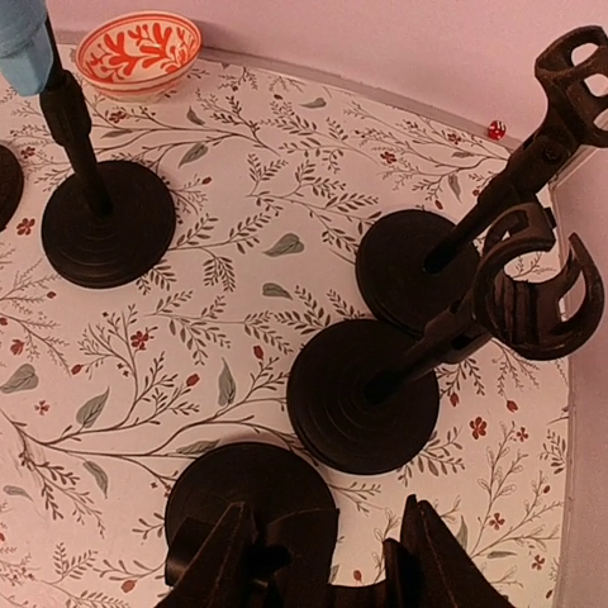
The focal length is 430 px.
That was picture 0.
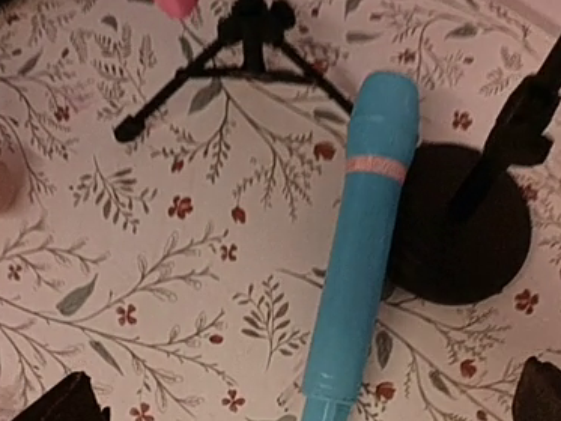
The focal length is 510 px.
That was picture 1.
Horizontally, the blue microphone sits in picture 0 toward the left.
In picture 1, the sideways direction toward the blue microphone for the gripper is right.
